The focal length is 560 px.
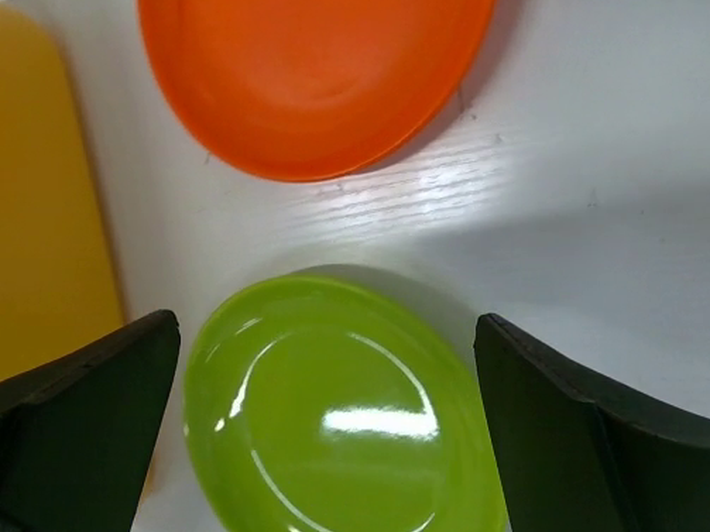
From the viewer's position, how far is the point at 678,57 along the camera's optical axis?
16.1cm

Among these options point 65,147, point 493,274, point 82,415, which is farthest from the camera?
point 65,147

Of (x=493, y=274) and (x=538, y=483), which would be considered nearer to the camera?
(x=538, y=483)

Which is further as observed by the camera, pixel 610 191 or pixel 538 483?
pixel 610 191

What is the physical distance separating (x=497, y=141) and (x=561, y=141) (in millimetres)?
20

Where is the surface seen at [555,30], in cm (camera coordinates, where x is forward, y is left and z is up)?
(17.4, -6.3, 7.5)

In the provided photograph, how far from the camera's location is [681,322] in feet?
0.573

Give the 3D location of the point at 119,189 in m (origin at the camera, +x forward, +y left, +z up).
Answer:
(0.271, 0.117, 0.038)

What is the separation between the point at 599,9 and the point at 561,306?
9.5 centimetres

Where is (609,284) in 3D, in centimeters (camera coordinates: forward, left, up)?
(18.2, -8.3, -0.6)

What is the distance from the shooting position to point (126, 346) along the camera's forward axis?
11.5 cm

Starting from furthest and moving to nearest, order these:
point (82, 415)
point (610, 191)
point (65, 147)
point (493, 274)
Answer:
point (65, 147), point (493, 274), point (610, 191), point (82, 415)

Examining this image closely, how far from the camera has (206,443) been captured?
262mm

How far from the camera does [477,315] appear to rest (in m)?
0.203

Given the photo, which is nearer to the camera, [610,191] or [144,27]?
[610,191]

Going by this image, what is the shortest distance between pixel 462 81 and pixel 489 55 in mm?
17

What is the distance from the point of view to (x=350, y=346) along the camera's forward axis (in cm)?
22.0

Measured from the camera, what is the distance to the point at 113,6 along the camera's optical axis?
0.823 feet

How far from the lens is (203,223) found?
0.252 metres

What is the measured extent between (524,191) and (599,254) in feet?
0.104

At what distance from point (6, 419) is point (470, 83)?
16.5cm

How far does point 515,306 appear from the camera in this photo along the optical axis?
19.7 centimetres

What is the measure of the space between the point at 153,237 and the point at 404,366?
140mm
